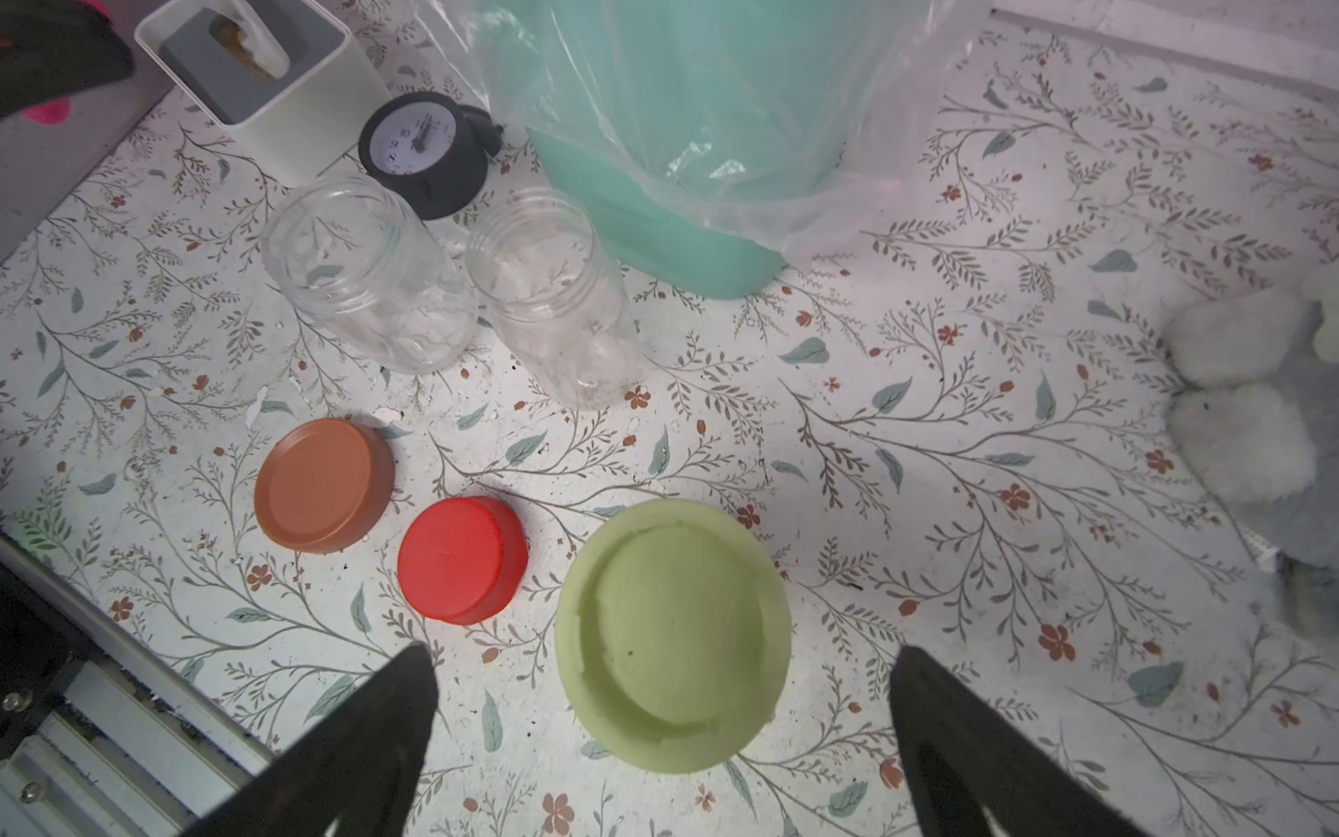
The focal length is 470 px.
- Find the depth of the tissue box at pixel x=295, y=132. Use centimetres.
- Estimated at 38.5 cm.
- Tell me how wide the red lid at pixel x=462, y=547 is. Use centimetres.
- About 7.4 cm.
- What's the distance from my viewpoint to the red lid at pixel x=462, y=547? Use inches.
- About 10.9 in from the camera.
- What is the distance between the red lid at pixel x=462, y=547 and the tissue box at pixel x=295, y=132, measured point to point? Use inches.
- Somewhere around 14.2 in.
